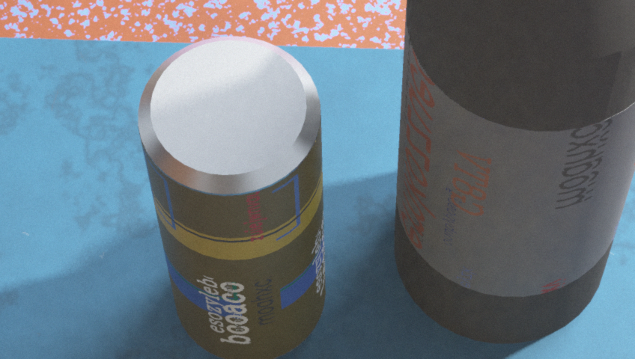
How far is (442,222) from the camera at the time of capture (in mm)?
555

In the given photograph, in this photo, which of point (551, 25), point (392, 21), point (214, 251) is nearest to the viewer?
point (551, 25)

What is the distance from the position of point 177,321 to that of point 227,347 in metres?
0.030

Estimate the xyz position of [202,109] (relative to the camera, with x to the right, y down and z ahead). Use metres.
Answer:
(-0.033, -0.020, 0.508)

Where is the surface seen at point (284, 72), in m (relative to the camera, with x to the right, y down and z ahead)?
(-0.010, -0.031, 0.514)

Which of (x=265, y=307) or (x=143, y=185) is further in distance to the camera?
(x=143, y=185)

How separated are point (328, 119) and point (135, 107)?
7.3cm

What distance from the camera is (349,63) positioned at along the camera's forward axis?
0.672 m

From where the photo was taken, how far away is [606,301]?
0.624 m

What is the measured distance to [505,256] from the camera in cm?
55.6

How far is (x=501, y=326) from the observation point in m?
0.604

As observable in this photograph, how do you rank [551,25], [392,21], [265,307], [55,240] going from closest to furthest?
[551,25] → [265,307] → [55,240] → [392,21]

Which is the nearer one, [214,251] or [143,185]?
[214,251]

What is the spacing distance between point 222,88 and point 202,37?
0.171m

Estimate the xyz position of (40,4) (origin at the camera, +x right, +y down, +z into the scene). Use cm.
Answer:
(-10.8, -6.8, 68.7)

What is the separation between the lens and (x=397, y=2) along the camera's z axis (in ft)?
2.248

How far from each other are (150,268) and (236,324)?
6.4 cm

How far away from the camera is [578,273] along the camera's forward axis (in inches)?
22.84

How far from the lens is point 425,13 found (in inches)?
18.55

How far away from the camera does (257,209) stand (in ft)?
1.675

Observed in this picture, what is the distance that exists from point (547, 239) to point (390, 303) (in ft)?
0.311

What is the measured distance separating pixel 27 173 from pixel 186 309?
98mm
